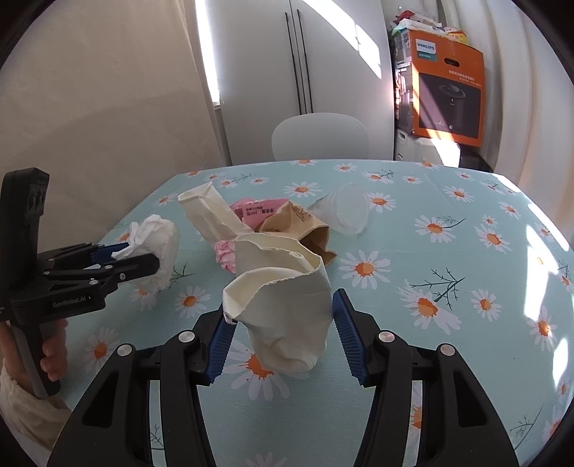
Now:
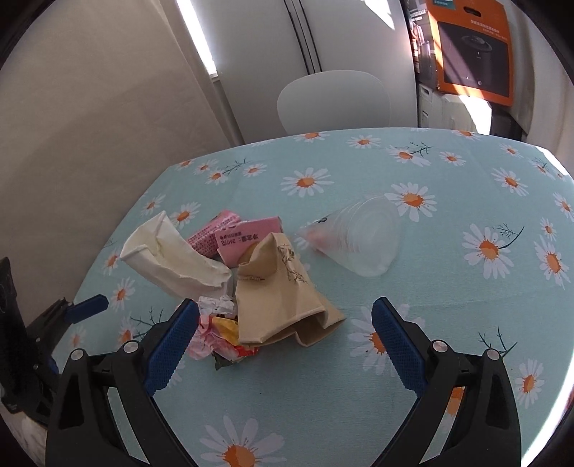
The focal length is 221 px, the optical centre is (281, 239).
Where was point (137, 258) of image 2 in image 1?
[193, 202]
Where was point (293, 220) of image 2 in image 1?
hidden
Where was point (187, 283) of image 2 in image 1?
[223, 231]
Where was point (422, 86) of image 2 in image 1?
[399, 131]
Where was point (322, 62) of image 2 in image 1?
[314, 104]
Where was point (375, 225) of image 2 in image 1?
[353, 200]
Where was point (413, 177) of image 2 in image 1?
[379, 189]
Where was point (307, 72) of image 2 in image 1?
[300, 112]
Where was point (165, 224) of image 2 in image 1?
[212, 189]
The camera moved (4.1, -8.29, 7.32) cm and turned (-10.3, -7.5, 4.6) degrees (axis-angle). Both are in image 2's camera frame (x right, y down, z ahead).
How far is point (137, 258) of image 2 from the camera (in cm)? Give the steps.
Match in image 1: (193, 202)
Lens distortion: too large to triangulate
Depth by eye ≈ 13.5 cm
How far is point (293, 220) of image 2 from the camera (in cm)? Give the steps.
Match in image 1: hidden, so can't triangulate
Depth by eye ≈ 23.1 cm
